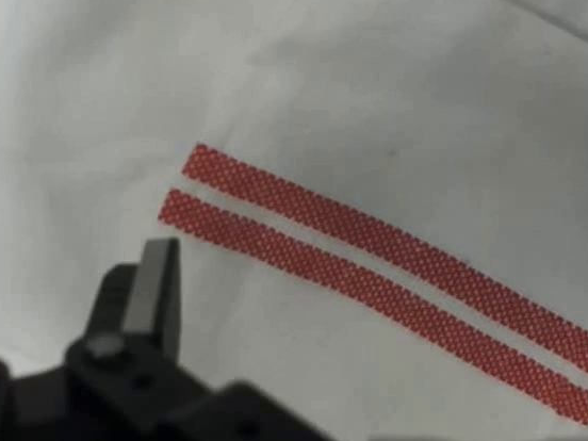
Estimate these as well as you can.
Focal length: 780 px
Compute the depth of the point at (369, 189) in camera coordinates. 8.5 inches
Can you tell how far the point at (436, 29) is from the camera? 7.9 inches
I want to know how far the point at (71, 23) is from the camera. 8.1 inches
